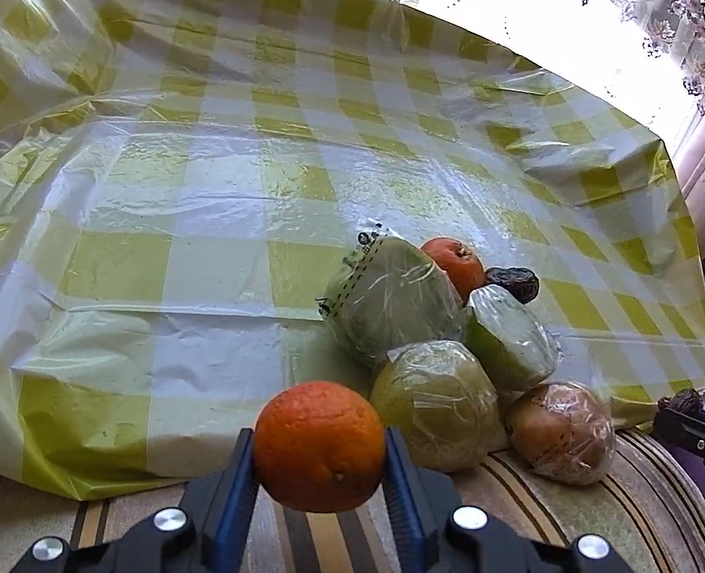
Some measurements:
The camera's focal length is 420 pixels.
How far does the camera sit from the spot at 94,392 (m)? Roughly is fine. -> 0.14 m
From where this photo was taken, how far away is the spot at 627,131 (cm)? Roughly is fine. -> 51 cm
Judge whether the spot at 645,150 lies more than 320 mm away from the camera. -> yes
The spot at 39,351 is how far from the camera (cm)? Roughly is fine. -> 14 cm
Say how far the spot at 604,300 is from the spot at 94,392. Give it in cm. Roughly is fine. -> 41 cm
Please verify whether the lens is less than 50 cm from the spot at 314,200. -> yes
